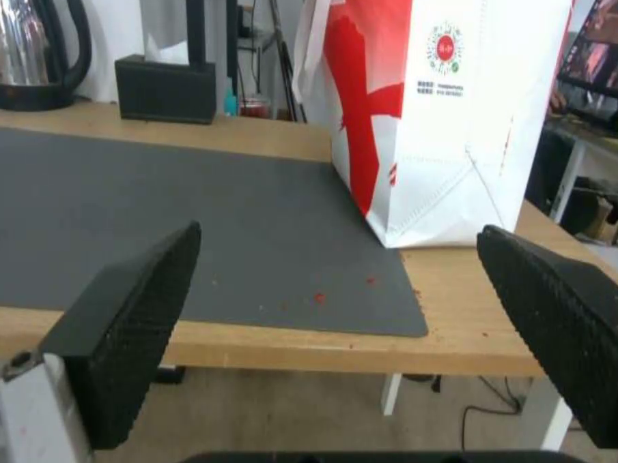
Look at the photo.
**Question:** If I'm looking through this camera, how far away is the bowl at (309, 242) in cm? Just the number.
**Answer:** No bowl in view

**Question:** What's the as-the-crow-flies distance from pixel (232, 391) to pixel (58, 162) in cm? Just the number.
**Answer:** 90.4

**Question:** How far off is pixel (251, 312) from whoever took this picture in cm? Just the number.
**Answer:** 32.0

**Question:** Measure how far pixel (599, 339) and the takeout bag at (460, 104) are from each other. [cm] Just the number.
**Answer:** 36.6

